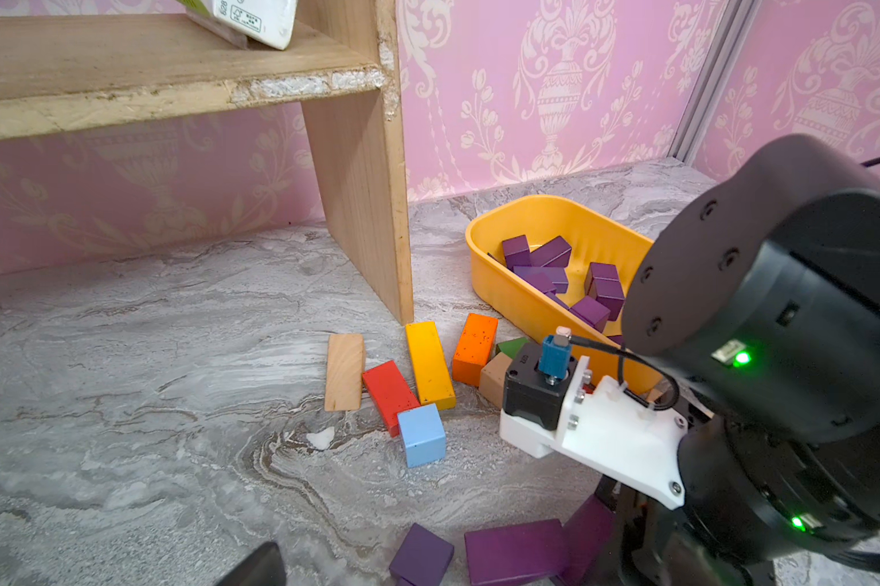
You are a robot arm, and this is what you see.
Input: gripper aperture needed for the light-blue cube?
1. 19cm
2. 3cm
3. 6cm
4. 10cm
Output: 2
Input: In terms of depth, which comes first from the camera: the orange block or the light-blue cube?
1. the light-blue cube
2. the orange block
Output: 1
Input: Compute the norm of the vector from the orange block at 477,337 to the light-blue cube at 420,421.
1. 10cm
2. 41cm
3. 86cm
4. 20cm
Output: 1
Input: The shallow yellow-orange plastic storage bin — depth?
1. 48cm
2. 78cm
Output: 1
